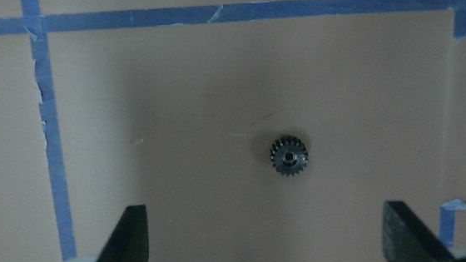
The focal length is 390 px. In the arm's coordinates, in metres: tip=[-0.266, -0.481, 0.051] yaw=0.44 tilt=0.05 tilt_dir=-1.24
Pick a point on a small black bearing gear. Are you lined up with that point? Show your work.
Small black bearing gear: at (290, 155)
Going straight down, the gripper lands at: (254, 148)
Gap right in the picture ≈ 0.021 m
Gap up in the picture ≈ -0.002 m
Picture right, in the arm's axes = (cos(yaw), sin(yaw)) = (cos(0.44), sin(0.44)) = (0.905, 0.426)
Picture up, in the arm's axes = (-sin(yaw), cos(yaw)) = (-0.426, 0.905)
Move = gap right · picture right + gap up · picture up = 0.021 · (0.905, 0.426) + (-0.002) · (-0.426, 0.905) = (0.020, 0.007) m
Target = tip + move = (-0.266, -0.481) + (0.020, 0.007) = (-0.246, -0.474) m
Length of the move = √(0.020² + 0.007²) = 0.021 m
Lined up (within 0.02 m)? 0.021 ≥ 0.02, so no
